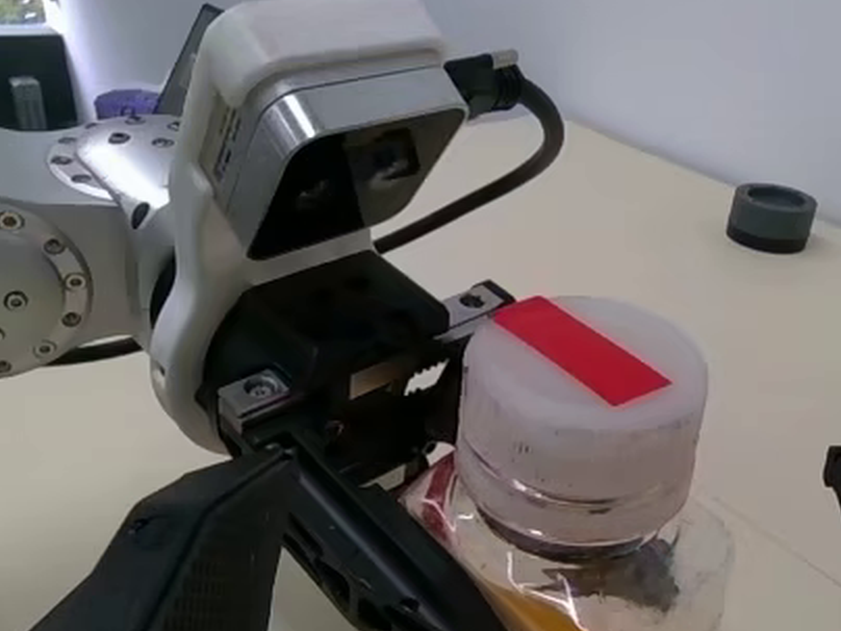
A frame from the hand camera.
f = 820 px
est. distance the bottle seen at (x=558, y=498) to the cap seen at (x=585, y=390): 0.7 inches
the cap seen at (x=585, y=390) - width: 1.5 inches
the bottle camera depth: 5.0 inches
